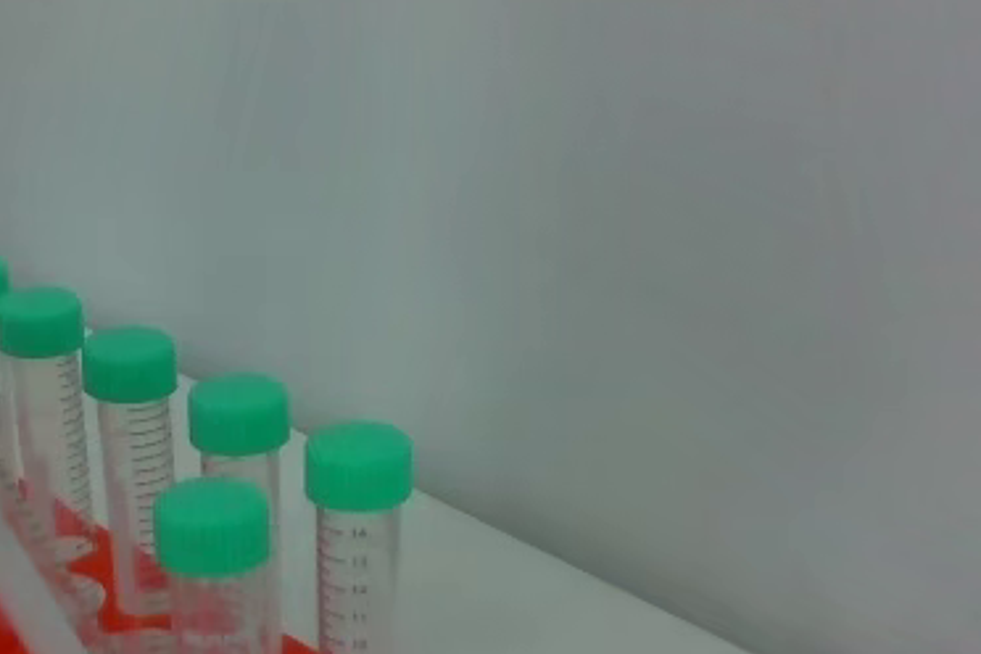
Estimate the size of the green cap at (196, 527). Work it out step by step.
True span ≈ 2.0 cm
Edge pixels: (156, 527), (267, 527)
Span in pixels = 267 - 156 = 111 px
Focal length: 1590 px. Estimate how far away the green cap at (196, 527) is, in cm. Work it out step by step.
Distance = focal length * true span / span in pixels = 1590 * 2.0 / 111 = 28.6 cm
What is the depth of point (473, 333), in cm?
52.7
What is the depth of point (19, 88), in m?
0.68
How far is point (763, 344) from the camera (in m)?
0.44
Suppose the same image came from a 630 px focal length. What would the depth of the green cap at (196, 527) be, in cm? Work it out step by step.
Distance = focal length * true span / span in pixels = 630 * 2.0 / 111 = 11.4 cm
